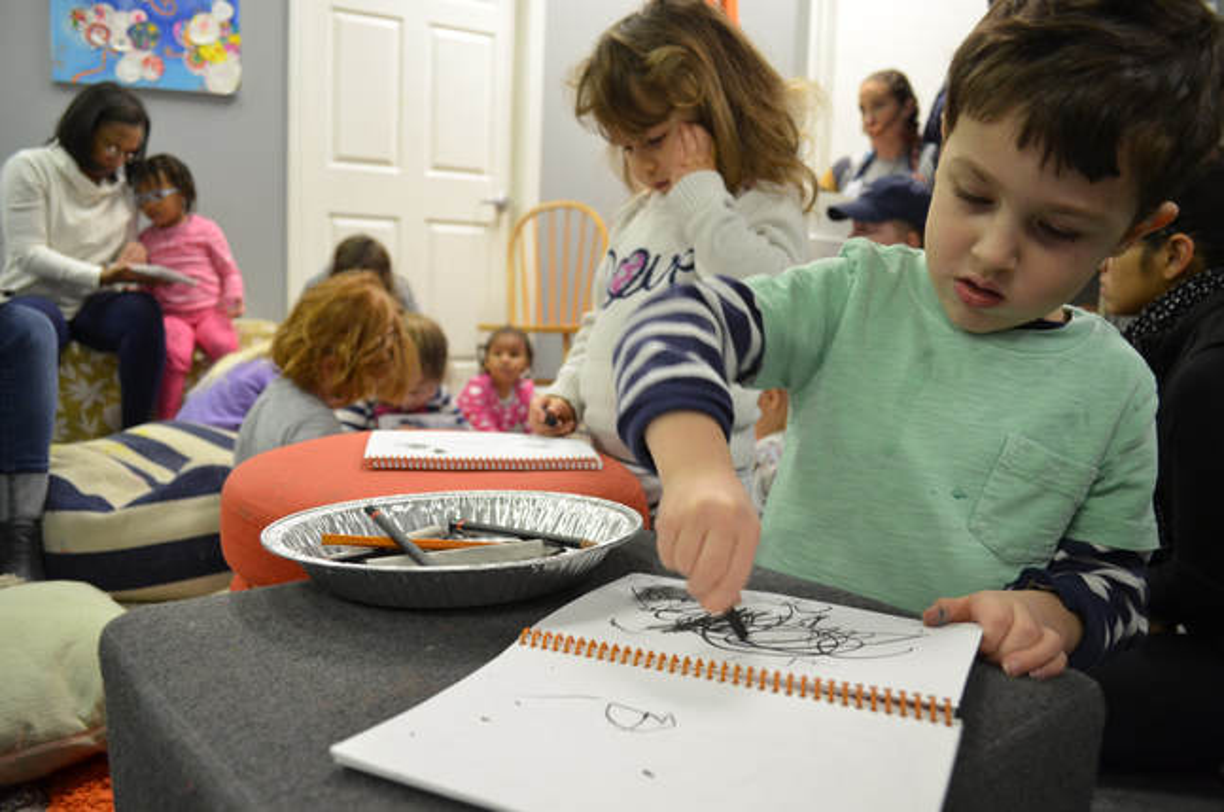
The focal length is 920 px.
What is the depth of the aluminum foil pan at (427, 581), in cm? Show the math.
Opposite edges: (263, 548), (643, 526)
Actual size across the line of sight ≈ 22.5 cm
Size in the image = sqrt((643 - 263)^2 + (548 - 526)^2) = 381 px
Distance = focal length * actual size / size in the image = 920 * 22.5 / 381 = 54.3 cm
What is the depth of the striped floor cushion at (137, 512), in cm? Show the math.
Opposite edges: (41, 515), (219, 515)
Actual size across the line of sight ≈ 29.0 cm
Size in the image = 219 - 41 = 178 px
Distance = focal length * actual size / size in the image = 920 * 29.0 / 178 = 149.9 cm
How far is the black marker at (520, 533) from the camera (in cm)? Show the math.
Opposite edges: (448, 526), (593, 543)
Actual size across the line of sight ≈ 9.4 cm
Size in the image = sqrt((593 - 448)^2 + (543 - 526)^2) = 146 px
Distance = focal length * actual size / size in the image = 920 * 9.4 / 146 = 59.2 cm
